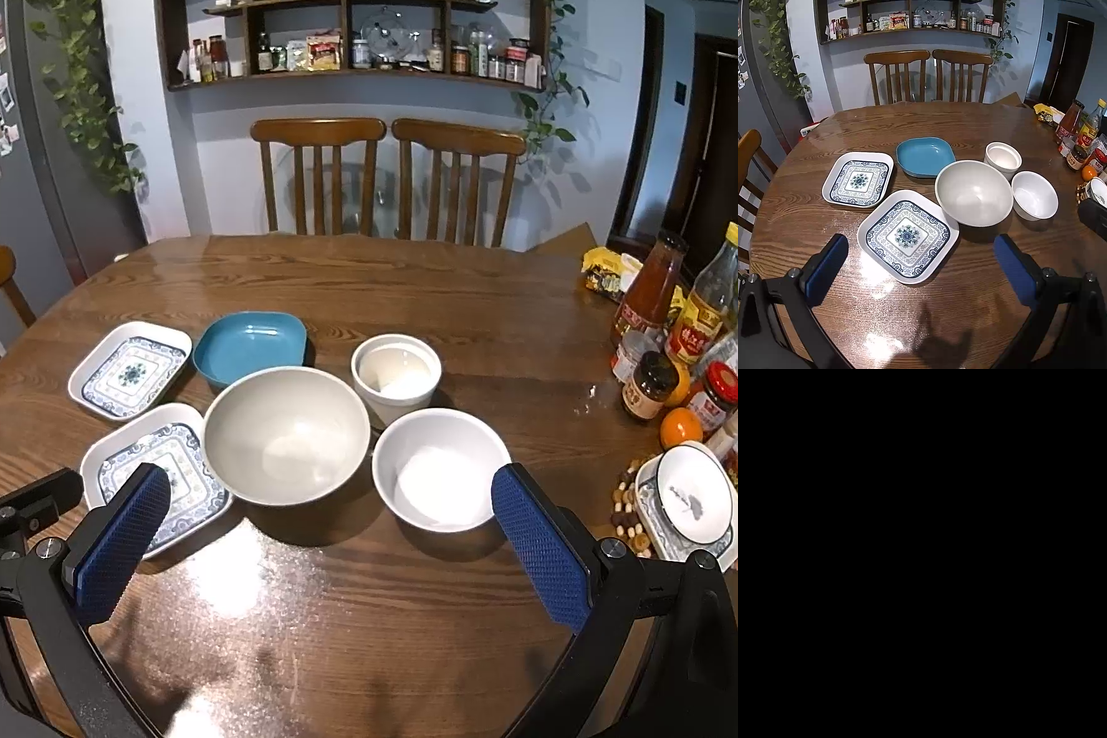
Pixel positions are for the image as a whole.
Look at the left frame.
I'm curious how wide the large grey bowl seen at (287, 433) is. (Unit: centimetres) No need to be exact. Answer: Approx. 14 cm.
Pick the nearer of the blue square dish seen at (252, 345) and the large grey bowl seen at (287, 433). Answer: The large grey bowl.
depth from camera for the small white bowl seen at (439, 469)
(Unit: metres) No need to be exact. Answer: Approx. 0.32 m.
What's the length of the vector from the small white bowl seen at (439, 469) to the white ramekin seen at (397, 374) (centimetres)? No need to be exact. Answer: Approx. 10 cm.
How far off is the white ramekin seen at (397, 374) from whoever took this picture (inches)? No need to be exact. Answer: Approx. 15 in.
